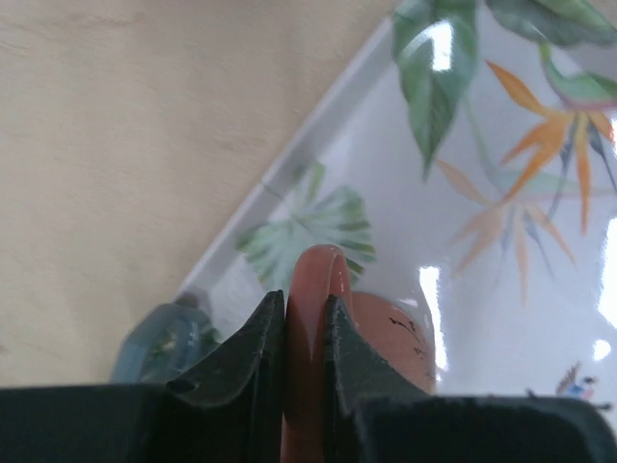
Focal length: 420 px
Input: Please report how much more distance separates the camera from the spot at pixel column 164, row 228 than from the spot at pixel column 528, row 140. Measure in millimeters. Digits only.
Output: 71
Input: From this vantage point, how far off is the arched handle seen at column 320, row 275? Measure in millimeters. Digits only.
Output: 142
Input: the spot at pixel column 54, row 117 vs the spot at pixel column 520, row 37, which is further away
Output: spot at pixel column 54, row 117
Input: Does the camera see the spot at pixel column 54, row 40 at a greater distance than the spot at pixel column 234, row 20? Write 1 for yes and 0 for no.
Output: 1
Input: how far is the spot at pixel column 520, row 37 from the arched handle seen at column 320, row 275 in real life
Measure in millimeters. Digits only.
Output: 117
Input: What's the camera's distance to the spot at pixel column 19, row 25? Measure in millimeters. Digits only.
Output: 218
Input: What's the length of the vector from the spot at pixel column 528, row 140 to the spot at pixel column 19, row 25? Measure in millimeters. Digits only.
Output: 252
